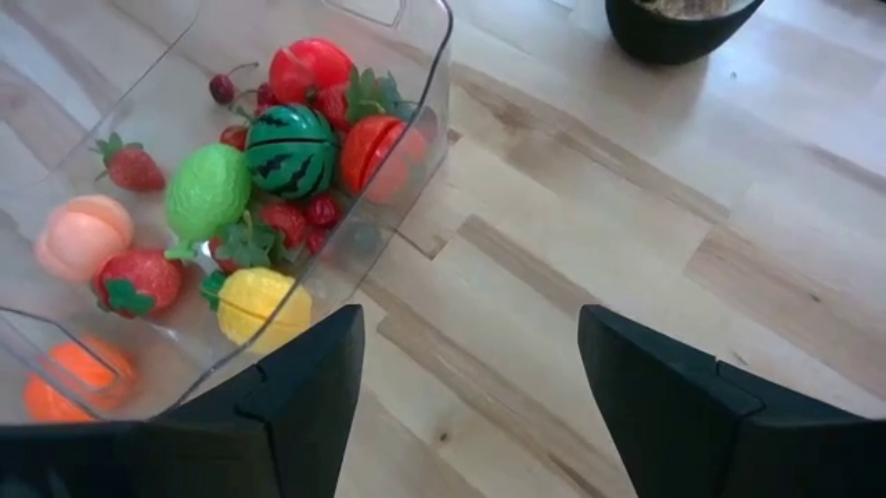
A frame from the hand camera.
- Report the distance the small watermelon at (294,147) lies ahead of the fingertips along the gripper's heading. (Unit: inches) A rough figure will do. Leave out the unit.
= 7
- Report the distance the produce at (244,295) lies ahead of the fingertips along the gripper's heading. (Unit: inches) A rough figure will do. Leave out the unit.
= 5
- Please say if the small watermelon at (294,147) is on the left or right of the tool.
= left
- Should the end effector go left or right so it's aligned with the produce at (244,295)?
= left
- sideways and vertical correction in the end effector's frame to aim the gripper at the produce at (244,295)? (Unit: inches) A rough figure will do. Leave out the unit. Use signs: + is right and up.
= [-5, -2]
